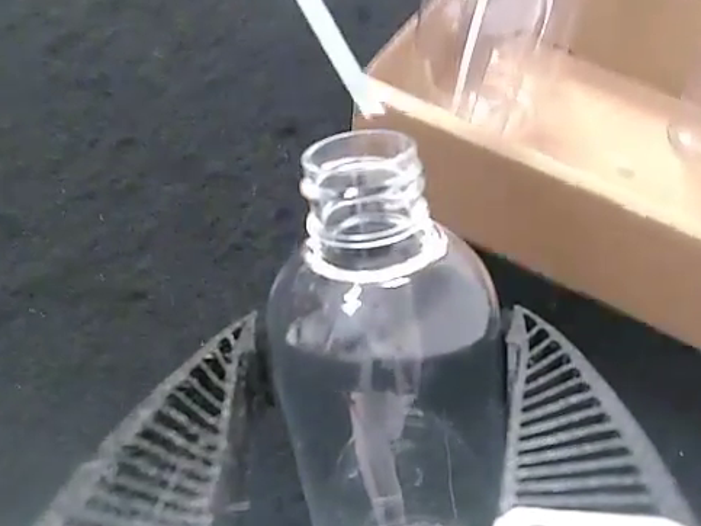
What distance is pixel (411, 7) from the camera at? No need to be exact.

About 352 mm from the camera.

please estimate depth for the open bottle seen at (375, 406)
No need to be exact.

The depth is 111 mm.

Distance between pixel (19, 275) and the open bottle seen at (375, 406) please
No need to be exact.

Best guess: 179 mm.

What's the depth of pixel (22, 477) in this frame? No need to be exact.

Close to 200 mm.

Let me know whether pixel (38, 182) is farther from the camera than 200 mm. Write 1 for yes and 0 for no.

1

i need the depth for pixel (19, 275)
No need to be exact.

I'd say 240 mm.

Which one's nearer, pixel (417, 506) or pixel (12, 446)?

Pixel (417, 506), I think.

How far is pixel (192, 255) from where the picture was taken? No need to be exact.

Maybe 249 mm.

